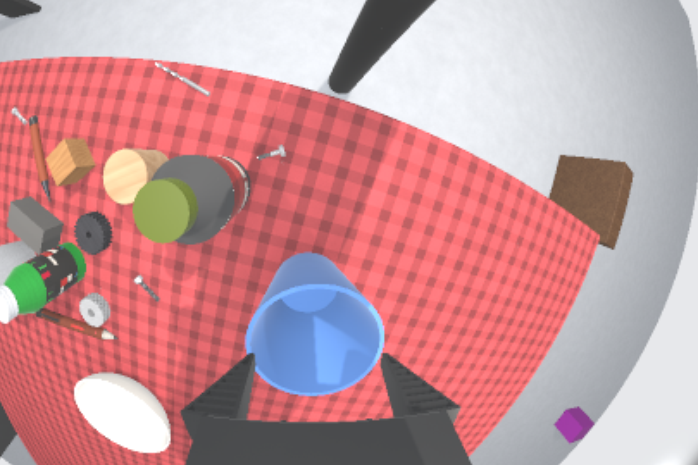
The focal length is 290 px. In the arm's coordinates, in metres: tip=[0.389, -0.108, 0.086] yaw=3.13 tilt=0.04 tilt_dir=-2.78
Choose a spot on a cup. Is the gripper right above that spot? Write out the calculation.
Cup: at (314, 329)
Spot straight below the gripper: (308, 287)
Offset right in the image ~ 0.003 m
Offset up in the image ~ -0.030 m
Image right, in the arm's axes = (cos(yaw), sin(yaw)) = (cos(3.13), sin(3.13)) = (-1.000, 0.012)
Image up, in the arm's axes = (-sin(yaw), cos(yaw)) = (-0.012, -1.000)
Move = offset right * image right + offset up * image up = 0.003 * (-1.000, 0.012) + (-0.030) * (-0.012, -1.000) = (-0.003, 0.030) m
New position = tip + move = (0.389, -0.108) + (-0.003, 0.030) = (0.386, -0.078) m
Distance to move = sqrt((-0.003)**2 + 0.030**2) = 0.030 m
Lined up (within 0.02 m)? 0.030 >= 0.02, so no
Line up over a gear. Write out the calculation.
Gear: at (93, 233)
Spot straight below the gripper: (308, 287)
Offset right in the image ~ -0.208 m
Offset up in the image ~ 0.055 m
Image right, in the arm's axes = (cos(yaw), sin(yaw)) = (cos(3.13), sin(3.13)) = (-1.000, 0.012)
Image up, in the arm's axes = (-sin(yaw), cos(yaw)) = (-0.012, -1.000)
Move = offset right * image right + offset up * image up = -0.208 * (-1.000, 0.012) + 0.055 * (-0.012, -1.000) = (0.207, -0.057) m
New position = tip + move = (0.389, -0.108) + (0.207, -0.057) = (0.596, -0.165) m
Distance to move = sqrt(0.207**2 + (-0.057)**2) = 0.215 m
Already lined up (within 0.02 m)? 0.215 >= 0.02, so no
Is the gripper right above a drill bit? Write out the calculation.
Drill bit: at (185, 80)
Spot straight below the gripper: (308, 287)
Offset right in the image ~ -0.110 m
Offset up in the image ~ 0.187 m
Image right, in the arm's axes = (cos(yaw), sin(yaw)) = (cos(3.13), sin(3.13)) = (-1.000, 0.012)
Image up, in the arm's axes = (-sin(yaw), cos(yaw)) = (-0.012, -1.000)
Move = offset right * image right + offset up * image up = -0.110 * (-1.000, 0.012) + 0.187 * (-0.012, -1.000) = (0.108, -0.188) m
New position = tip + move = (0.389, -0.108) + (0.108, -0.188) = (0.497, -0.296) m
Distance to move = sqrt(0.108**2 + (-0.188)**2) = 0.217 m
Lined up (within 0.02 m)? 0.217 >= 0.02, so no
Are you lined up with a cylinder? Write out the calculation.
Cylinder: at (130, 173)
Spot straight below the gripper: (308, 287)
Offset right in the image ~ -0.138 m
Offset up in the image ~ 0.108 m
Image right, in the arm's axes = (cos(yaw), sin(yaw)) = (cos(3.13), sin(3.13)) = (-1.000, 0.012)
Image up, in the arm's axes = (-sin(yaw), cos(yaw)) = (-0.012, -1.000)
Move = offset right * image right + offset up * image up = -0.138 * (-1.000, 0.012) + 0.108 * (-0.012, -1.000) = (0.137, -0.110) m
New position = tip + move = (0.389, -0.108) + (0.137, -0.110) = (0.526, -0.218) m
Distance to move = sqrt(0.137**2 + (-0.110)**2) = 0.176 m
Lined up (within 0.02 m)? 0.176 >= 0.02, so no
